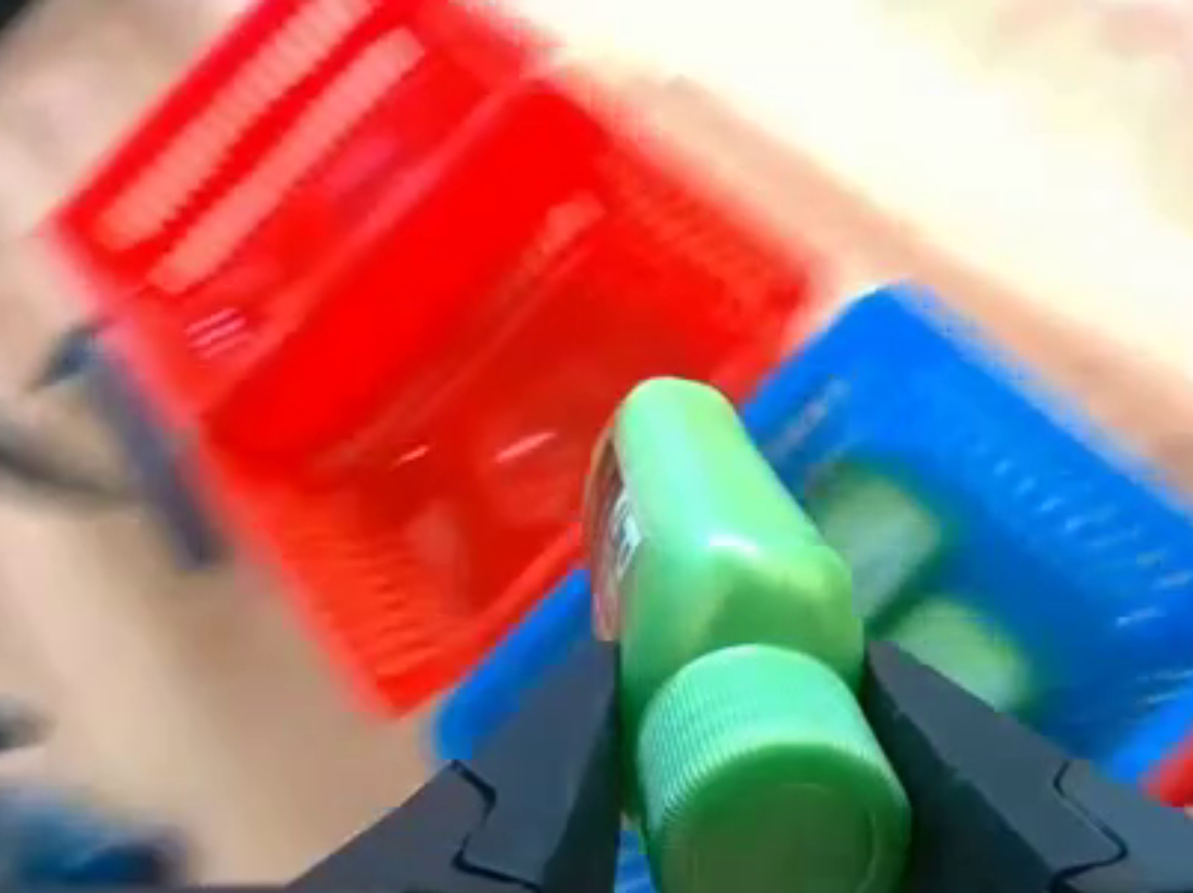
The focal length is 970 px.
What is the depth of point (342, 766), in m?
0.298
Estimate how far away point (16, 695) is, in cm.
34.2
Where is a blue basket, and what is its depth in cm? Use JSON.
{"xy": [1141, 606], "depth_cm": 22.6}
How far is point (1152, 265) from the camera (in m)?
0.268
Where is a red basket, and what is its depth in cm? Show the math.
Position in the image: (396, 256)
Endpoints: (209, 484), (599, 102)
Span in the image = sqrt((599 - 209)^2 + (484 - 102)^2) = 546 px
Real span ≈ 15.2 cm
Depth = focal length * real span / span in the image = 970 * 15.2 / 546 = 27.0 cm
